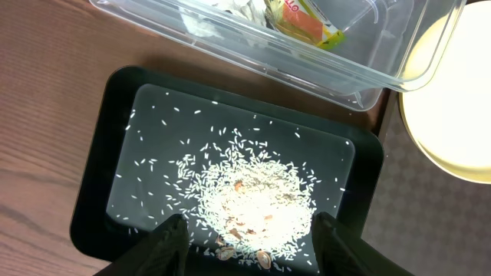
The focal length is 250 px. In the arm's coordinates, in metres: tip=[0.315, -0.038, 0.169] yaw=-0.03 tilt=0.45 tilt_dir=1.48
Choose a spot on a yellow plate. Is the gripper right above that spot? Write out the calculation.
Yellow plate: pixel (446, 110)
Going straight down, the gripper lands at: (241, 168)
Offset right in the image ≈ 0.223 m
Offset up in the image ≈ 0.065 m
Image right, in the arm's axes = (cos(yaw), sin(yaw)) = (cos(-0.03), sin(-0.03)) = (1.000, -0.030)
Image up, in the arm's axes = (-sin(yaw), cos(yaw)) = (0.030, 1.000)
Move = offset right * image right + offset up * image up = 0.223 * (1.000, -0.030) + 0.065 * (0.030, 1.000) = (0.225, 0.058) m
Target = tip + move = (0.315, -0.038) + (0.225, 0.058) = (0.540, 0.020) m
Length of the move = sqrt(0.225^2 + 0.058^2) = 0.232 m
Lined up (within 0.02 m)? 0.232 >= 0.02, so no
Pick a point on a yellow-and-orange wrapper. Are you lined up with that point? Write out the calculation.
Yellow-and-orange wrapper: pixel (295, 16)
Going straight down, the gripper lands at: (241, 168)
Offset right in the image ≈ 0.053 m
Offset up in the image ≈ 0.157 m
Image right, in the arm's axes = (cos(yaw), sin(yaw)) = (cos(-0.03), sin(-0.03)) = (1.000, -0.030)
Image up, in the arm's axes = (-sin(yaw), cos(yaw)) = (0.030, 1.000)
Move = offset right * image right + offset up * image up = 0.053 * (1.000, -0.030) + 0.157 * (0.030, 1.000) = (0.058, 0.155) m
Target = tip + move = (0.315, -0.038) + (0.058, 0.155) = (0.373, 0.117) m
Length of the move = sqrt(0.058^2 + 0.155^2) = 0.165 m
Lined up (within 0.02 m)? 0.165 >= 0.02, so no
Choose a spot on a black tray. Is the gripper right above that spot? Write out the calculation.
Black tray: pixel (101, 238)
Going straight down, the gripper lands at: (241, 168)
Offset right in the image ≈ -0.148 m
Offset up in the image ≈ -0.076 m
Image right, in the arm's axes = (cos(yaw), sin(yaw)) = (cos(-0.03), sin(-0.03)) = (1.000, -0.030)
Image up, in the arm's axes = (-sin(yaw), cos(yaw)) = (0.030, 1.000)
Move = offset right * image right + offset up * image up = -0.148 * (1.000, -0.030) + (-0.076) * (0.030, 1.000) = (-0.150, -0.072) m
Target = tip + move = (0.315, -0.038) + (-0.150, -0.072) = (0.165, -0.110) m
Length of the move = sqrt((-0.150)^2 + (-0.072)^2) = 0.166 m
Lined up (within 0.02 m)? 0.166 >= 0.02, so no
